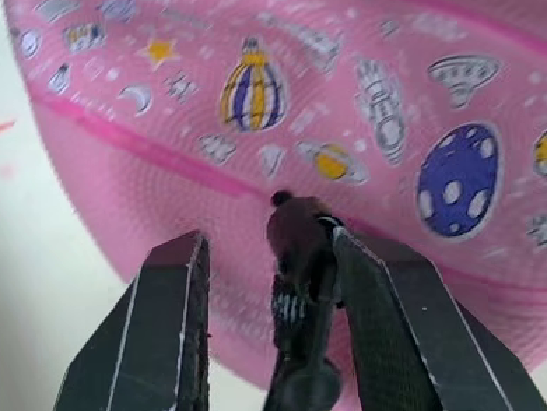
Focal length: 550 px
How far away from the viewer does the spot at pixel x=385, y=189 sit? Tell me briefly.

Close to 12 cm.

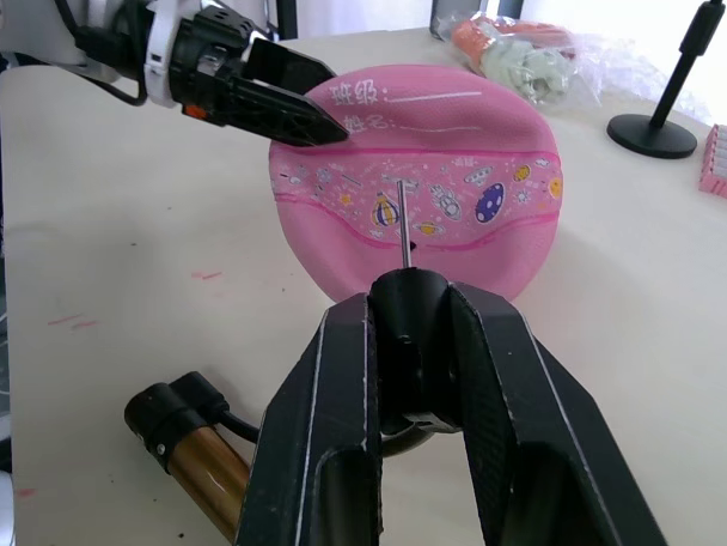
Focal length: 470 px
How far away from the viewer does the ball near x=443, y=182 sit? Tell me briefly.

Close to 27 cm.

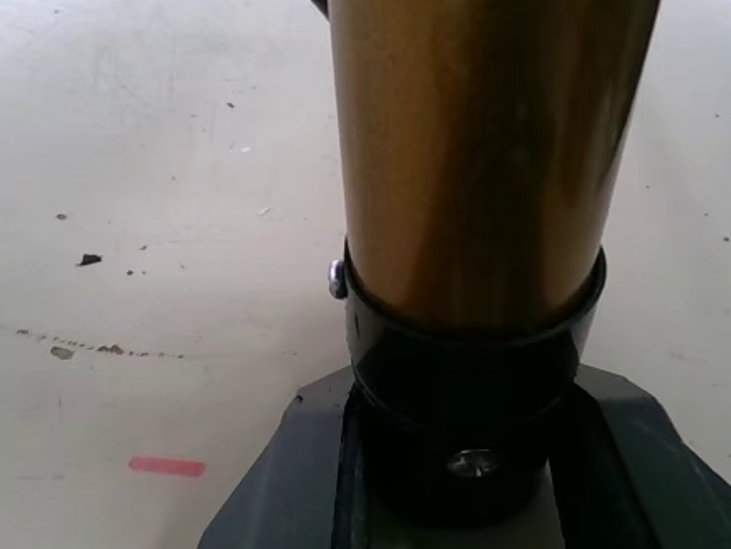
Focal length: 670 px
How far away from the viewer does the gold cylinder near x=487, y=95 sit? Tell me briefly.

Close to 5 cm.

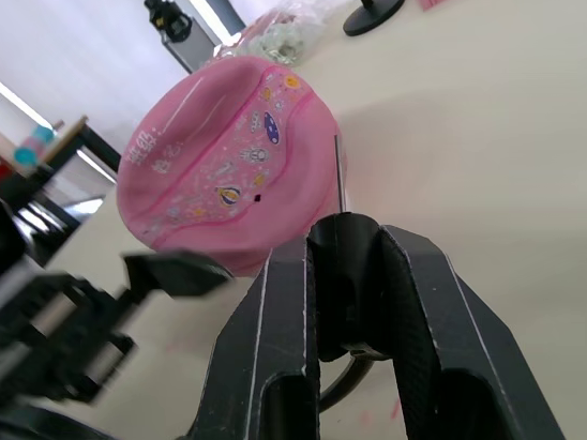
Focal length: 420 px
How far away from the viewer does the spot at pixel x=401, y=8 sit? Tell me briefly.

Close to 56 cm.

